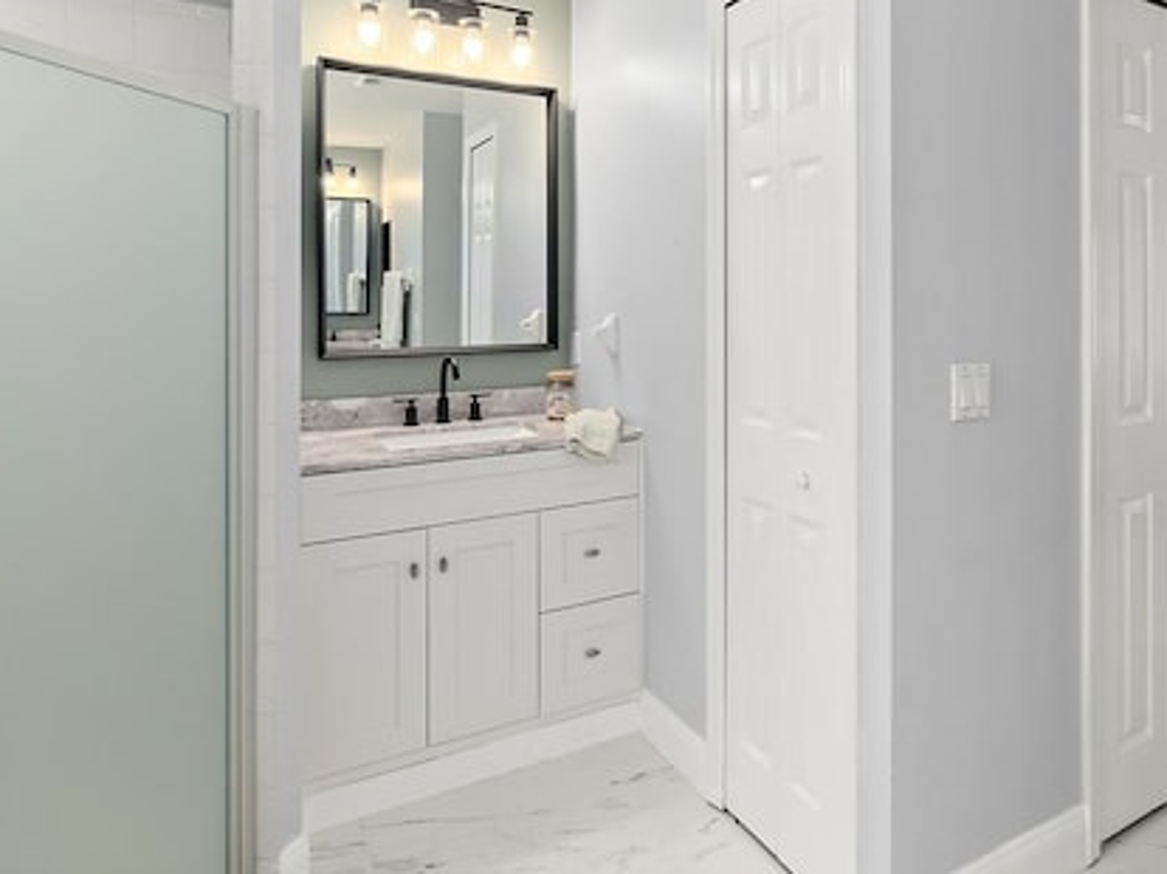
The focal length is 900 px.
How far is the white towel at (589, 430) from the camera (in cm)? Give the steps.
Edge pixels: (564, 432), (621, 432)
Real size ≈ 17.1 cm
Apparent size = 621 − 564 = 57 px
Depth = focal length × real size ÷ apparent size = 900 × 17.1 ÷ 57 = 270.0 cm
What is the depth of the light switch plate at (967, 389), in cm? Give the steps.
Edge pixels: (969, 362), (969, 422)
Real size ≈ 12.6 cm
Apparent size = 422 − 362 = 60 px
Depth = focal length × real size ÷ apparent size = 900 × 12.6 ÷ 60 = 189.0 cm
